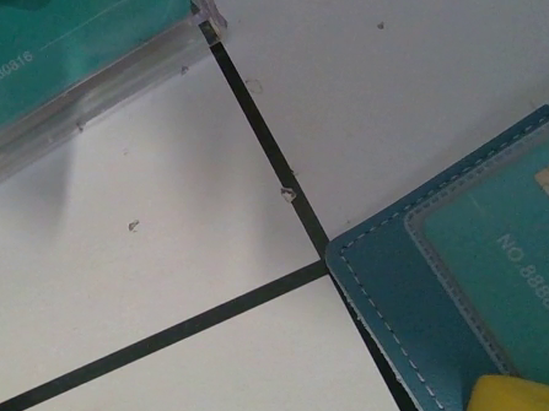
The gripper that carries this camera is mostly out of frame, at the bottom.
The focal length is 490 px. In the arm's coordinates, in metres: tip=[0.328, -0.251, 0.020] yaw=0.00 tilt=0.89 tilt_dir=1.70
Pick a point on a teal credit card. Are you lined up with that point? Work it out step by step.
Teal credit card: at (534, 252)
Going straight down, the gripper lands at: (240, 404)
Error right in the image ~ 0.062 m
Error up in the image ~ 0.027 m
Image right, in the arm's axes = (cos(yaw), sin(yaw)) = (cos(0.00), sin(0.00)) = (1.000, 0.000)
Image up, in the arm's axes = (-sin(yaw), cos(yaw)) = (0.000, 1.000)
Move = error right * image right + error up * image up = 0.062 * (1.000, 0.000) + 0.027 * (0.000, 1.000) = (0.062, 0.027) m
Target = tip + move = (0.328, -0.251) + (0.062, 0.027) = (0.390, -0.224) m
Distance to move = sqrt(0.062**2 + 0.027**2) = 0.068 m
Lined up (within 0.02 m)? 0.068 >= 0.02, so no
